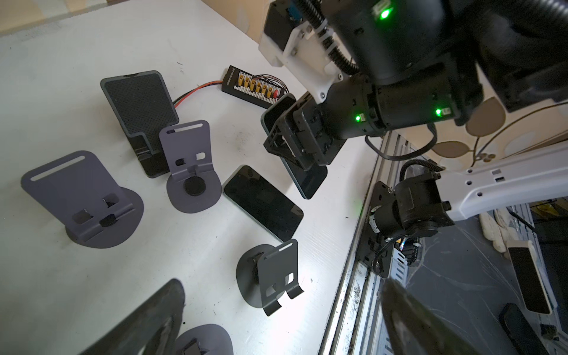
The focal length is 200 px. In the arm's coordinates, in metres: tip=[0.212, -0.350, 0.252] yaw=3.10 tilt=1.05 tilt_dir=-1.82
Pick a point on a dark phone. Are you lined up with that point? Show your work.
Dark phone: at (311, 181)
Spot straight below the gripper: (228, 299)
Error right in the picture ≈ 0.100 m
Error up in the picture ≈ 0.153 m
Picture right, in the arm's axes = (cos(yaw), sin(yaw)) = (cos(3.10), sin(3.10)) = (-0.999, 0.042)
Picture up, in the arm's axes = (-sin(yaw), cos(yaw)) = (-0.042, -0.999)
Move = error right × picture right + error up × picture up = 0.100 × (-0.999, 0.042) + 0.153 × (-0.042, -0.999) = (-0.106, -0.149) m
New position = tip + move = (0.212, -0.350) + (-0.106, -0.149) = (0.106, -0.499) m
Length of the move = √((-0.106)² + (-0.149)²) = 0.183 m
Lined up (within 0.02 m)? 0.183 ≥ 0.02, so no
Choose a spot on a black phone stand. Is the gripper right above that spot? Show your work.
Black phone stand: at (139, 104)
Spot straight below the gripper: (228, 299)
Error right in the picture ≈ -0.152 m
Error up in the picture ≈ 0.201 m
Picture right, in the arm's axes = (cos(yaw), sin(yaw)) = (cos(3.10), sin(3.10)) = (-0.999, 0.042)
Picture up, in the arm's axes = (-sin(yaw), cos(yaw)) = (-0.042, -0.999)
Move = error right × picture right + error up × picture up = -0.152 × (-0.999, 0.042) + 0.201 × (-0.042, -0.999) = (0.143, -0.207) m
New position = tip + move = (0.212, -0.350) + (0.143, -0.207) = (0.355, -0.557) m
Length of the move = √(0.143² + (-0.207)²) = 0.252 m
Lined up (within 0.02 m)? 0.252 ≥ 0.02, so no
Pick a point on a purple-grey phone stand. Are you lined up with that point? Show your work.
Purple-grey phone stand: at (187, 151)
Spot straight below the gripper: (228, 299)
Error right in the picture ≈ -0.086 m
Error up in the picture ≈ 0.160 m
Picture right, in the arm's axes = (cos(yaw), sin(yaw)) = (cos(3.10), sin(3.10)) = (-0.999, 0.042)
Picture up, in the arm's axes = (-sin(yaw), cos(yaw)) = (-0.042, -0.999)
Move = error right × picture right + error up × picture up = -0.086 × (-0.999, 0.042) + 0.160 × (-0.042, -0.999) = (0.079, -0.163) m
New position = tip + move = (0.212, -0.350) + (0.079, -0.163) = (0.291, -0.513) m
Length of the move = √(0.079² + (-0.163)²) = 0.181 m
Lined up (within 0.02 m)? 0.181 ≥ 0.02, so no
